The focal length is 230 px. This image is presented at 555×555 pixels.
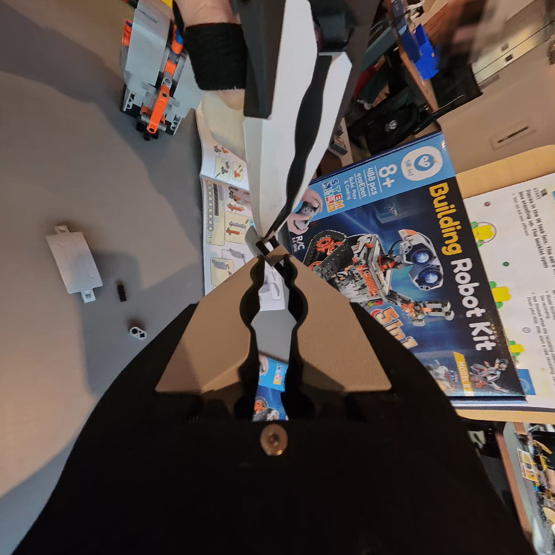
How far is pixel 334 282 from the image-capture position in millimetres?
329

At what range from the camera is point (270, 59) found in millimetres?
87

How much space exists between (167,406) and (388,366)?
0.063m

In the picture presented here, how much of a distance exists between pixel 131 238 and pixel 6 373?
139 millimetres

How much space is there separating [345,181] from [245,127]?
0.264 metres

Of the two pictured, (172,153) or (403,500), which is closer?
(403,500)

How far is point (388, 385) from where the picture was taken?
6.5cm

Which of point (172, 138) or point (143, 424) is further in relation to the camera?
point (172, 138)

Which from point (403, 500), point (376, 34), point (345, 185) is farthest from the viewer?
point (376, 34)

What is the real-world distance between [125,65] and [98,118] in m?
0.065

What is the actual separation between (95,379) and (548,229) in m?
0.524

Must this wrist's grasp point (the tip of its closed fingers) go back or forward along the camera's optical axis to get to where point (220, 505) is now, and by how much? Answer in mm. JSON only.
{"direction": "back", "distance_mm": 112}

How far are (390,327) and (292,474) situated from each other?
0.939 feet

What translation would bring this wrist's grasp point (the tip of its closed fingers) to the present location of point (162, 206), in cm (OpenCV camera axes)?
(-13.2, -6.9, 11.7)

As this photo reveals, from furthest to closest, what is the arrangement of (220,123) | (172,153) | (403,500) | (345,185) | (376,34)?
1. (376,34)
2. (345,185)
3. (172,153)
4. (220,123)
5. (403,500)

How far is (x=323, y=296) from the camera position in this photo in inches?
3.91

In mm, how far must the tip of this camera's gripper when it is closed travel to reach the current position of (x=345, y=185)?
239

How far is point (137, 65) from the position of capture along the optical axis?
0.202m

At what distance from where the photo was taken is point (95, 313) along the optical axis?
0.209 m

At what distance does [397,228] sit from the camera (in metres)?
0.301

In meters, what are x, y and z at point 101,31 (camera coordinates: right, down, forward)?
(-0.203, -0.285, 0.270)

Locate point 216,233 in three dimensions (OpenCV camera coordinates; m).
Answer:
(-0.080, -0.058, 0.304)

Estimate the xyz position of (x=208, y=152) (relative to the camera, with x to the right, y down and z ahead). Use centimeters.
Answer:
(-9.2, -16.7, 31.1)

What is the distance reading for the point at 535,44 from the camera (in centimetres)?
456.9

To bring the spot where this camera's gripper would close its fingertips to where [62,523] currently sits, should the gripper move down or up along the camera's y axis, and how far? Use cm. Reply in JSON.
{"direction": "down", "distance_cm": 5.8}

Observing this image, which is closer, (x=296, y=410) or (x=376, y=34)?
(x=296, y=410)

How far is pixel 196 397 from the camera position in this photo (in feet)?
0.206
